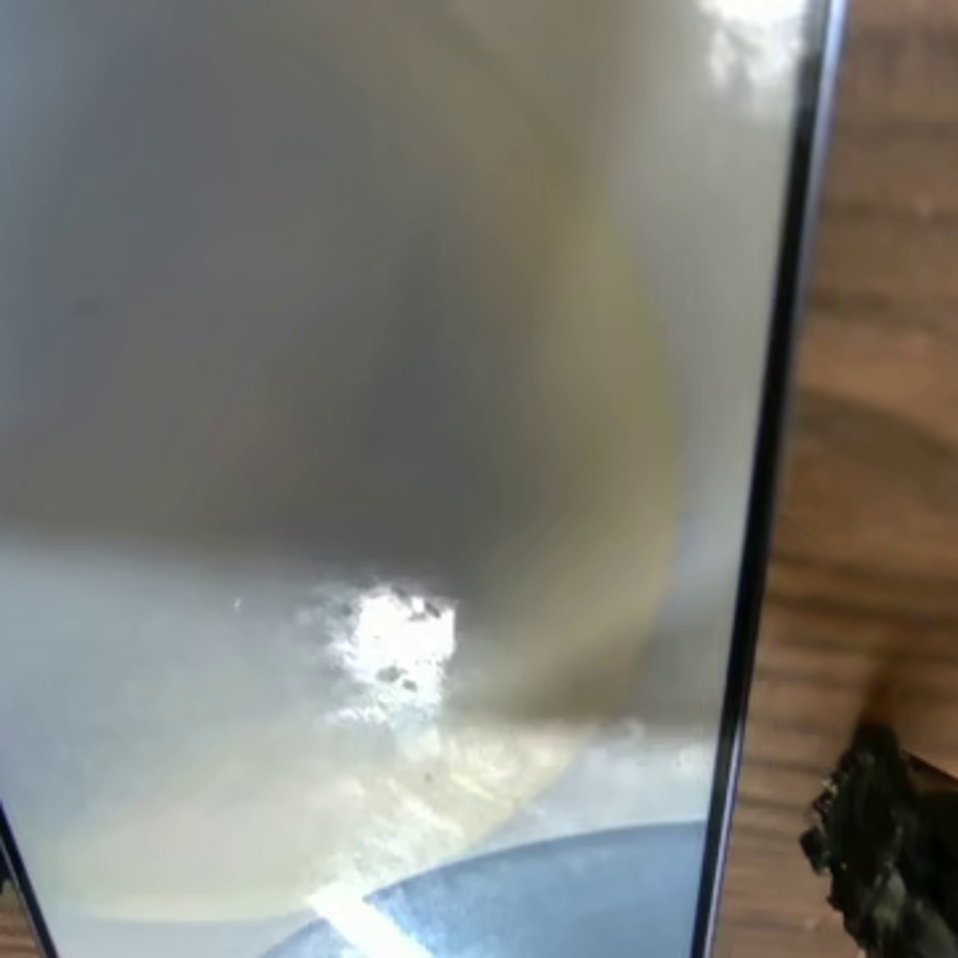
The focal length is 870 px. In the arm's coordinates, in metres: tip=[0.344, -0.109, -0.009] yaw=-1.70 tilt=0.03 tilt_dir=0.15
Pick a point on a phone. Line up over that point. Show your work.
Phone: pixel (296, 283)
Going straight down, the gripper lands at: (429, 786)
Gap right in the image ≈ -0.012 m
Gap up in the image ≈ 0.055 m
Image right, in the arm's axes = (cos(yaw), sin(yaw)) = (cos(-1.70), sin(-1.70)) = (-0.129, -0.992)
Image up, in the arm's axes = (-sin(yaw), cos(yaw)) = (0.992, -0.129)
Move = gap right · image right + gap up · image up = -0.012 · (-0.129, -0.992) + 0.055 · (0.992, -0.129) = (0.056, 0.005) m
Target = tip + move = (0.344, -0.109) + (0.056, 0.005) = (0.400, -0.104) m
Length of the move = √(0.056² + 0.005²) = 0.056 m
Already lined up (within 0.02 m)? 0.056 ≥ 0.02, so no
